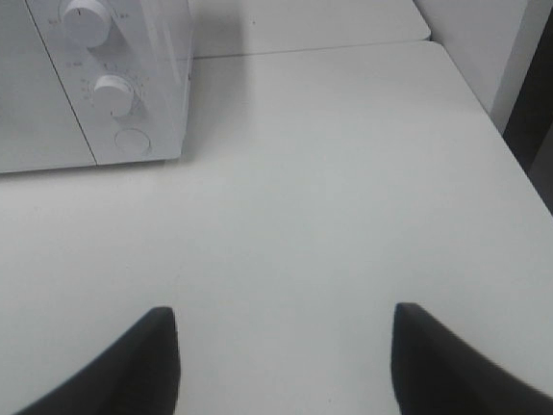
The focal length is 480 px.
gripper line-up move for the round button seen at <86, 18>: 15.2 centimeters left, then 8.0 centimeters up
Wrist camera up/down from the tool axis toward the microwave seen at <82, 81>: Up
the microwave left/right of gripper: Left
gripper advance to level with the microwave: 37.2 centimeters
